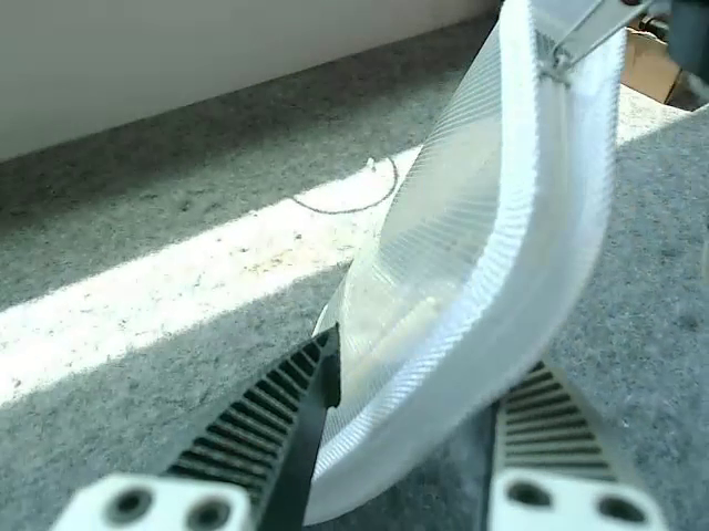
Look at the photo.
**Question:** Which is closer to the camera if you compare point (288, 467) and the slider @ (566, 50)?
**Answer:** point (288, 467)

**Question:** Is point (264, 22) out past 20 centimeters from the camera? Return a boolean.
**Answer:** true

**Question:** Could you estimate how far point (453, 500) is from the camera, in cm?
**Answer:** about 23.8 centimeters

